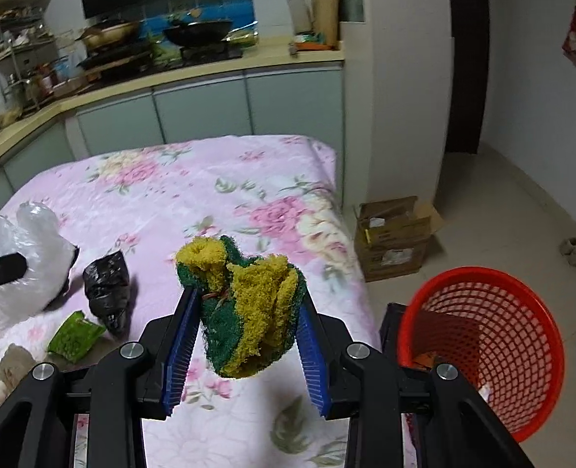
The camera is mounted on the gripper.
shallower of point (x=306, y=71) and point (x=192, y=393) - Point (x=192, y=393)
closest between point (x=437, y=67) and point (x=116, y=15) - Point (x=437, y=67)
measured depth of point (x=272, y=428) - 18.3 centimeters
camera range to point (x=291, y=193) - 41.2 centimeters
distance from camera to point (x=323, y=96) - 111.4 centimeters
range point (x=192, y=393) to point (x=272, y=428) - 6.7 centimeters
